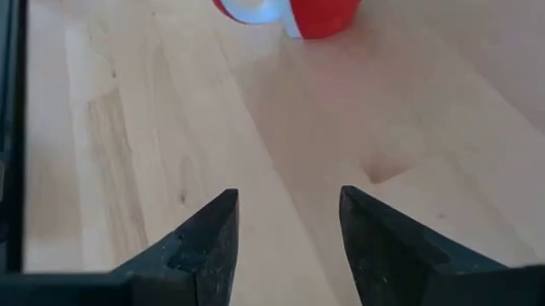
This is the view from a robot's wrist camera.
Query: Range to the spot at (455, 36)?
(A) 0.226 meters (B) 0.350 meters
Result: (A)
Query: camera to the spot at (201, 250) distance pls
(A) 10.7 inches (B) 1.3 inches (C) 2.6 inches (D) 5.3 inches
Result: (C)
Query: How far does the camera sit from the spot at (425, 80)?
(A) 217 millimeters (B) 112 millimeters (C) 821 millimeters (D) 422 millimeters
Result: (A)
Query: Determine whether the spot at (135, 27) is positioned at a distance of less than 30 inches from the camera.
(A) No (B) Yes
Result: (B)
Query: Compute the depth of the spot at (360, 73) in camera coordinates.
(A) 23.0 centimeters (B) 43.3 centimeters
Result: (A)
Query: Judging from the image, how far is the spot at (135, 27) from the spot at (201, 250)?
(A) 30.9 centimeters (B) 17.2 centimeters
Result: (A)
